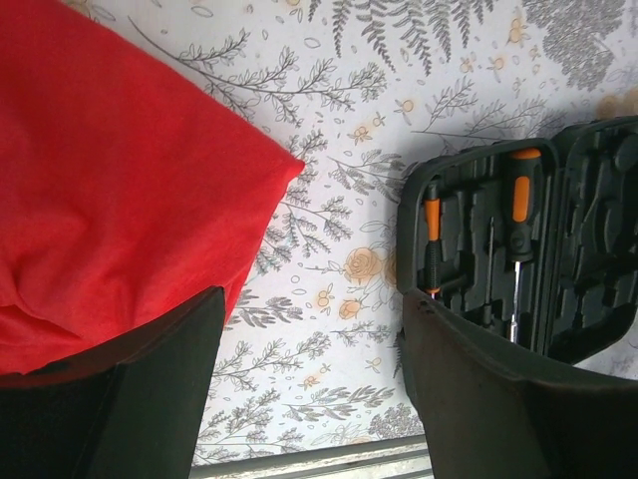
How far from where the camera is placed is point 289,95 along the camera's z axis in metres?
0.24

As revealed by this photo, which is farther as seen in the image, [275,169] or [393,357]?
[393,357]

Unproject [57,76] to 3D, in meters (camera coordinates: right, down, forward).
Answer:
(-0.123, -0.078, 0.178)

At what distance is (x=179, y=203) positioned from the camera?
0.21 m

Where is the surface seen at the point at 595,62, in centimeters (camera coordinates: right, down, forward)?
(24.1, -16.0, 33.6)

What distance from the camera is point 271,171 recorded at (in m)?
0.22

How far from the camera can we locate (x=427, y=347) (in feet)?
0.38

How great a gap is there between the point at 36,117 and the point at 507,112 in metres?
0.32

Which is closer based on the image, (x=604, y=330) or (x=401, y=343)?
(x=401, y=343)

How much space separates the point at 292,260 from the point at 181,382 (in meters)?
0.18

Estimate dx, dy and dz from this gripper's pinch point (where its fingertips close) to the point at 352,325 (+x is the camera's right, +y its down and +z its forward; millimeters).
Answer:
(29, 48, 171)

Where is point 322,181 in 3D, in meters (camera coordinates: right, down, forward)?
(0.001, -0.044, 0.270)

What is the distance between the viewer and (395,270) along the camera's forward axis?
31.9 centimetres

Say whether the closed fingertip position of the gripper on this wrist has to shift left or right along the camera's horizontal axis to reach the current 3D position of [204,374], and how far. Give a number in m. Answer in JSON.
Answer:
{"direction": "left", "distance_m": 0.034}

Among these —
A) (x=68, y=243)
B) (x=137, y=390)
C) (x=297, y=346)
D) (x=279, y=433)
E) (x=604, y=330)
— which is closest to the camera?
(x=137, y=390)

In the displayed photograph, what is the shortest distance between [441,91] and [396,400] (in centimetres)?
27.6

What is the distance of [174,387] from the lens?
9.8cm

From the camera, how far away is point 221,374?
28.6 centimetres

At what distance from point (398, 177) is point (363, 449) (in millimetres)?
262

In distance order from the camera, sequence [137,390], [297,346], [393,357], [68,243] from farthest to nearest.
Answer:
[393,357] → [297,346] → [68,243] → [137,390]

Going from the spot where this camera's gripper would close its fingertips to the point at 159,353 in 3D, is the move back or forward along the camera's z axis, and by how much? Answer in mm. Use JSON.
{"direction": "back", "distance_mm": 61}

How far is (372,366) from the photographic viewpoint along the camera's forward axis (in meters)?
0.34

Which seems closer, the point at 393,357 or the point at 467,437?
the point at 467,437

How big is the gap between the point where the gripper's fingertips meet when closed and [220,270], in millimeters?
96

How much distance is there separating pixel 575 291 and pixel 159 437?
43.4 centimetres

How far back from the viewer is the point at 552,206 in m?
0.33

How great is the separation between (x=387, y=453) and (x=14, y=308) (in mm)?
344
